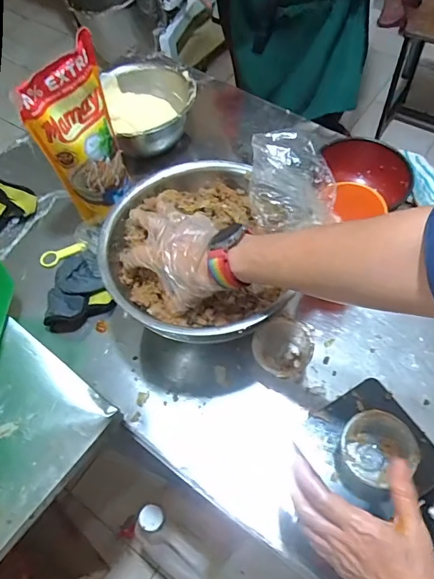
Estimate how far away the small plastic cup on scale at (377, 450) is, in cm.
47.2
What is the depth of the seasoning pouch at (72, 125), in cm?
59.6
